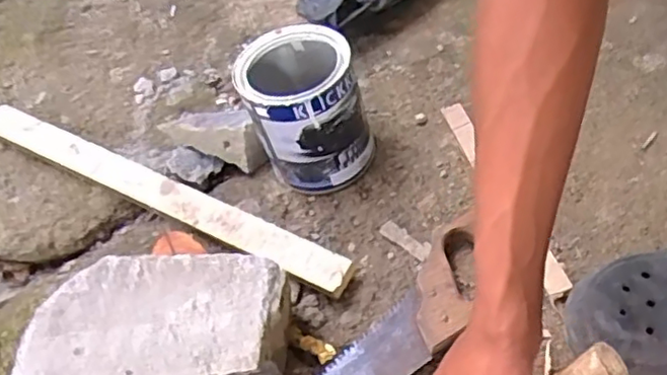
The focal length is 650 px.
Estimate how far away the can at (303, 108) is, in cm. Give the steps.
Edge pixels: (283, 26), (326, 193)
Real size: about 17.3 cm
Size in pixels = sqrt((326 - 283)^2 + (193 - 26)^2) = 172 px
Distance from the camera = focal length * real size / size in pixels = 650 * 17.3 / 172 = 65.4 cm
